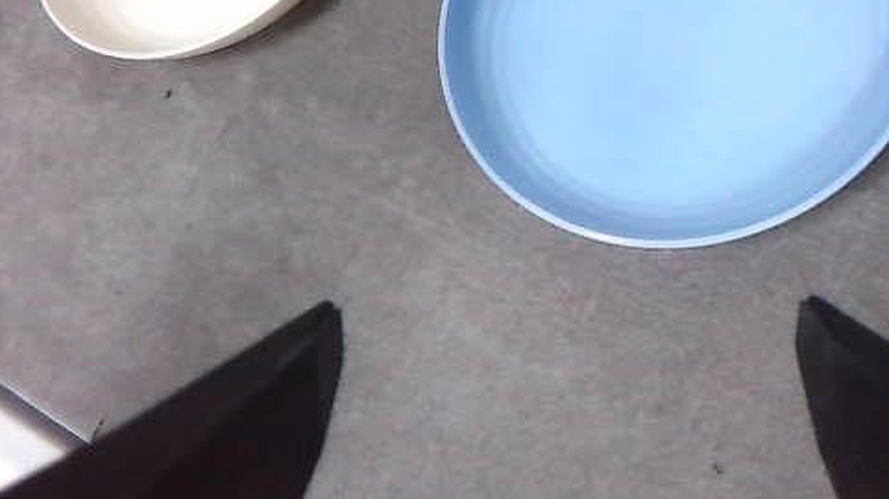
<question>To turn away from the pale strip, should the wrist camera pan left or right?</question>
<answer>right</answer>
<question>In a 1x2 grid whose cells are indexed by decreasing x, which cell contains the pale strip, column 1 or column 0?</question>
<answer>column 1</answer>
